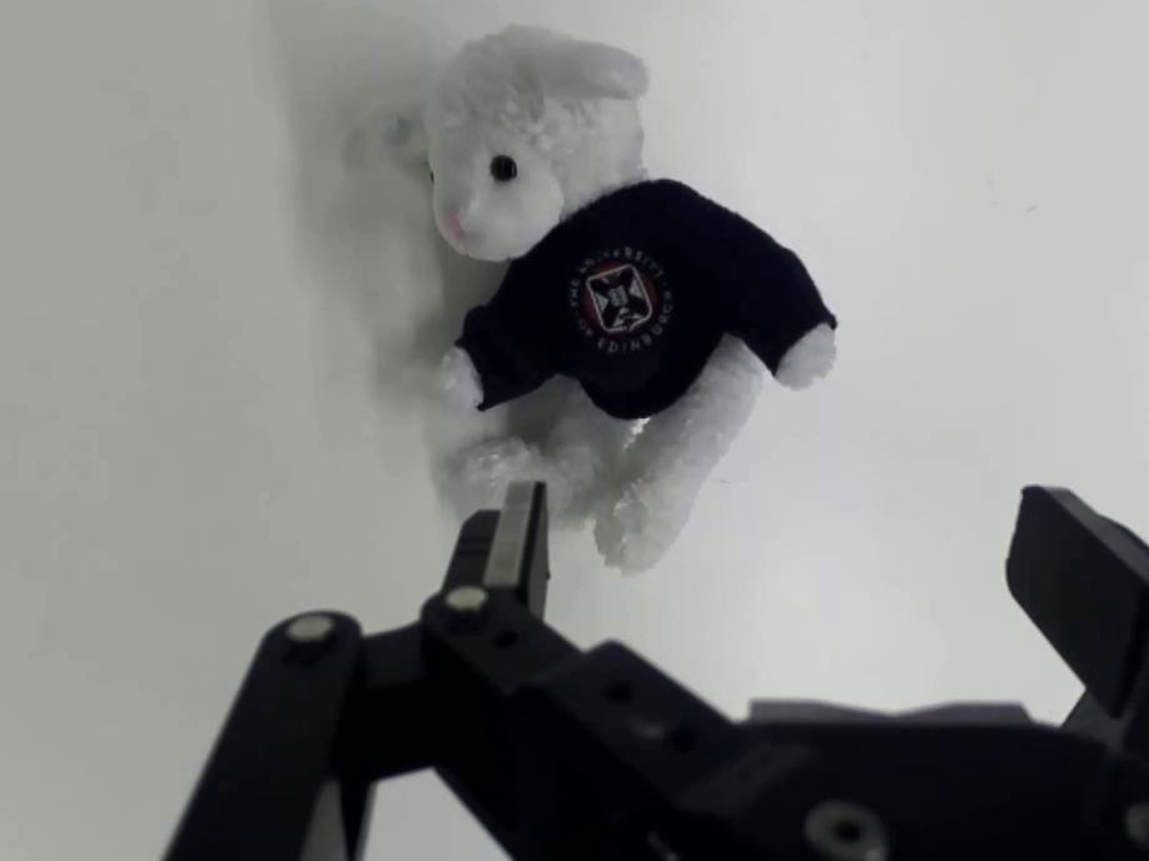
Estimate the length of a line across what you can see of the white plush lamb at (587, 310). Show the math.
True size: about 23.7 cm
Edges: (423, 104), (712, 467)
Apparent size = sqrt((712 - 423)^2 + (467 - 104)^2) = 464 px
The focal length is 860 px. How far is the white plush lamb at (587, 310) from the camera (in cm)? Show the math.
Distance = focal length * true size / apparent size = 860 * 23.7 / 464 = 43.9 cm
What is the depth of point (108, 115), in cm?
41.7
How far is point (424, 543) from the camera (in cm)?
52.5
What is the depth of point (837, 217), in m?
0.577
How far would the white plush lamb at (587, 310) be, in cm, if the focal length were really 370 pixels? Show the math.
Distance = focal length * true size / apparent size = 370 * 23.7 / 464 = 18.9 cm
